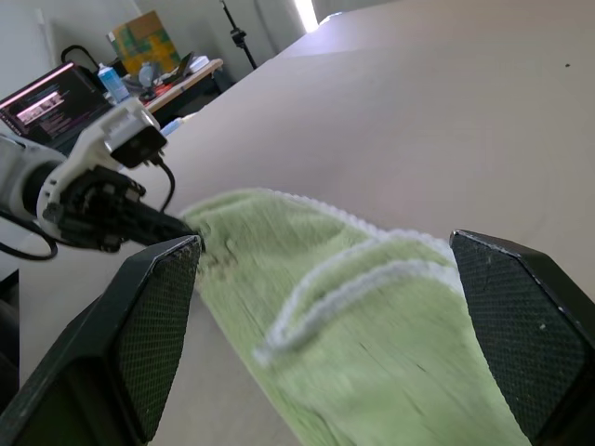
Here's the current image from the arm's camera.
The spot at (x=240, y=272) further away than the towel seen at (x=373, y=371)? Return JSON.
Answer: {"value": true}
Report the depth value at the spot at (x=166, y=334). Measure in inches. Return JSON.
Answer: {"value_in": 3.0}
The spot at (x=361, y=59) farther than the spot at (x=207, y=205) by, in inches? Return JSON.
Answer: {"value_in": 7.2}
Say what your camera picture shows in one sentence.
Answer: A green cloth with white trim lies partly folded on a pale table, with a robot arm touching it on the left and dark gripper fingers in the foreground.
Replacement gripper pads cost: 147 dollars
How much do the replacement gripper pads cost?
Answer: The replacement gripper pads cost 147 dollars.
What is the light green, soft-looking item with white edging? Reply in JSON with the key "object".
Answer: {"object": "towel"}
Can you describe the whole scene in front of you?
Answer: I see a large pale tabletop with a light green, white-edged cloth on it, framed by two black gripper fingers with textured inner faces. Another robot arm reaches in from the left, and its dark gripper is at the cloth. In the background are a screen, a bottle and a cardboard box with yellow tape.
